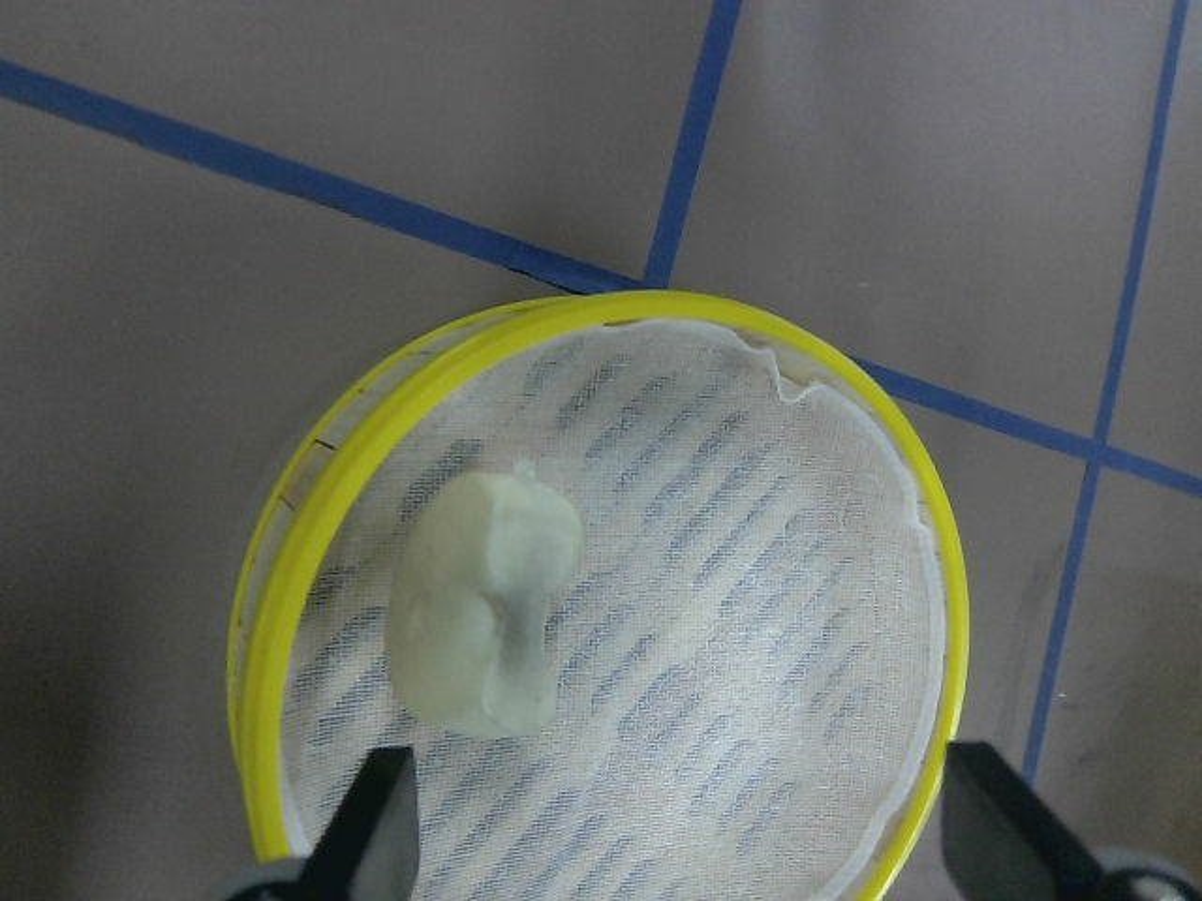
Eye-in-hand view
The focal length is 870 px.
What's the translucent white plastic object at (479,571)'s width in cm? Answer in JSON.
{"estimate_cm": 4.4}
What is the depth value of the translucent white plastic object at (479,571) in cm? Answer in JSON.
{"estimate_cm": 24.0}
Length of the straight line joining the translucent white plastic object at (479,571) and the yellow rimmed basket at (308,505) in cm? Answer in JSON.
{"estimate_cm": 5.9}
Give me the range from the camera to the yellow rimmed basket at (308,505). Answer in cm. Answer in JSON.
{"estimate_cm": 19.5}
